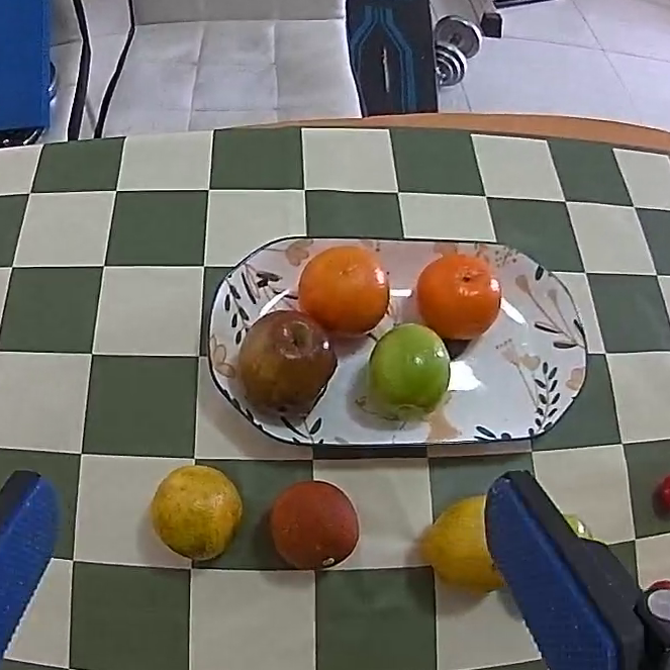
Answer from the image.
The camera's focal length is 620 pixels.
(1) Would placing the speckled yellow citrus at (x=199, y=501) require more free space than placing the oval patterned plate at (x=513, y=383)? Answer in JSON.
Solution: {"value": "no"}
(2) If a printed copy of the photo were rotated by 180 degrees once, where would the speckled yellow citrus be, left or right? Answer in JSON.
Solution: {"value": "right"}
